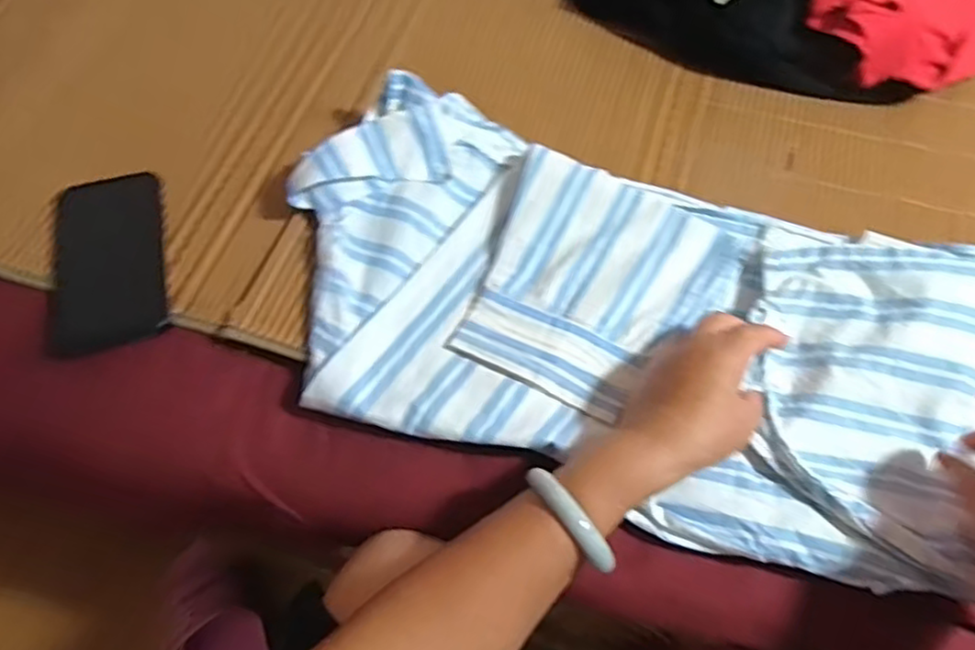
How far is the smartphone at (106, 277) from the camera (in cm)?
53.1
